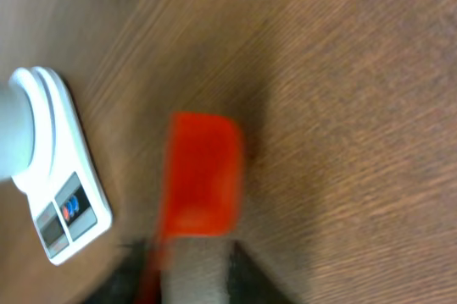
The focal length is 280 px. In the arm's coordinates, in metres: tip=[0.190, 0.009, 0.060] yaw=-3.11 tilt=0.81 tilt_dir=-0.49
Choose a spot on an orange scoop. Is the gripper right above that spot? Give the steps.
Orange scoop: at (202, 172)
Going straight down, the gripper lands at: (281, 210)
Offset right in the picture ≈ -0.012 m
Offset up in the picture ≈ 0.024 m
Picture right, in the arm's axes = (cos(yaw), sin(yaw)) = (cos(-3.11), sin(-3.11)) = (-1.000, -0.032)
Picture up, in the arm's axes = (-sin(yaw), cos(yaw)) = (0.032, -1.000)
Move = offset right · picture right + offset up · picture up = -0.012 · (-1.000, -0.032) + 0.024 · (0.032, -1.000) = (0.013, -0.024) m
Goal = tip + move = (0.190, 0.009) + (0.013, -0.024) = (0.203, -0.015) m
Length of the move = √(0.013² + (-0.024)²) = 0.027 m
Lined up (within 0.02 m)? 0.027 ≥ 0.02, so no
